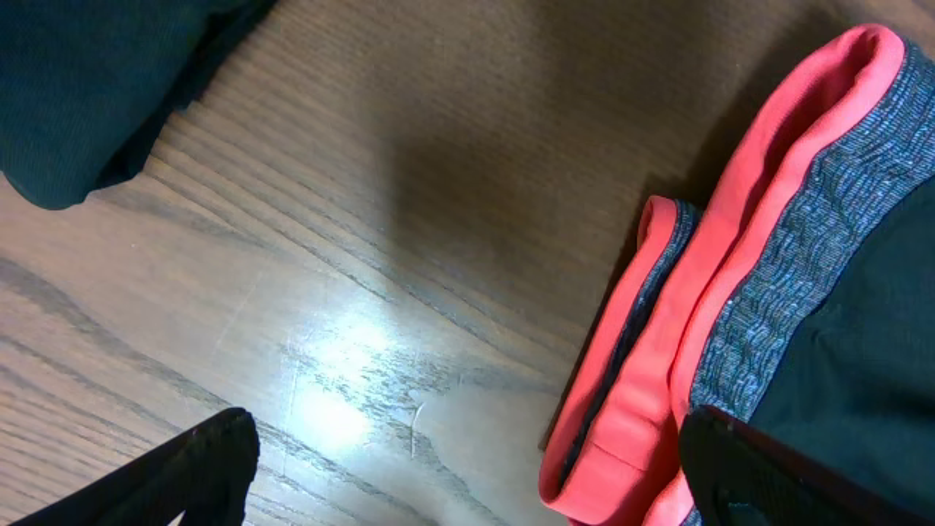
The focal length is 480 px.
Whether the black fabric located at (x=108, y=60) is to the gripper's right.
No
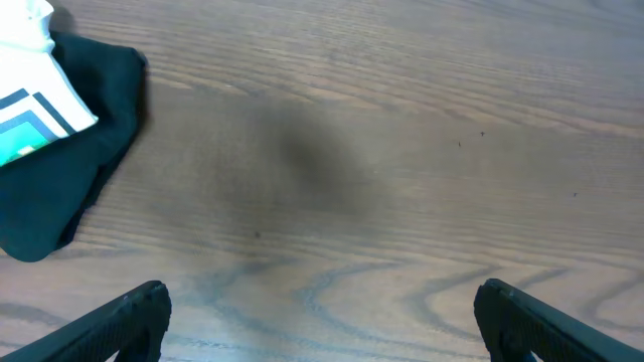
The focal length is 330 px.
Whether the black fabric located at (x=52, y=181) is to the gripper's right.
No
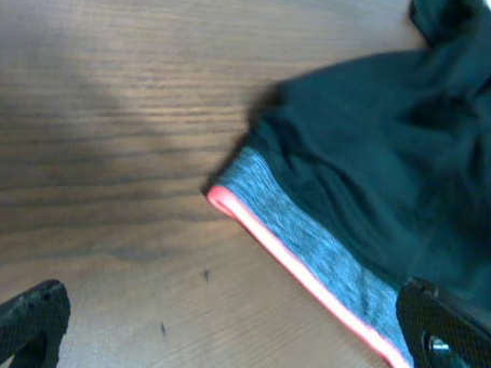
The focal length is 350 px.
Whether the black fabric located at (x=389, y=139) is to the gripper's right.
Yes
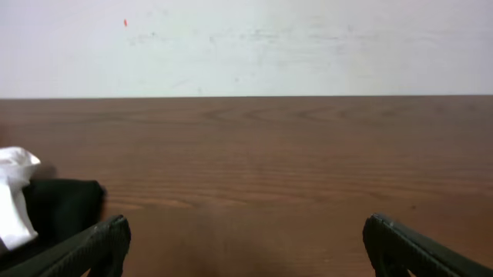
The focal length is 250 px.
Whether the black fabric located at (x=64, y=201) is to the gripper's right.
No
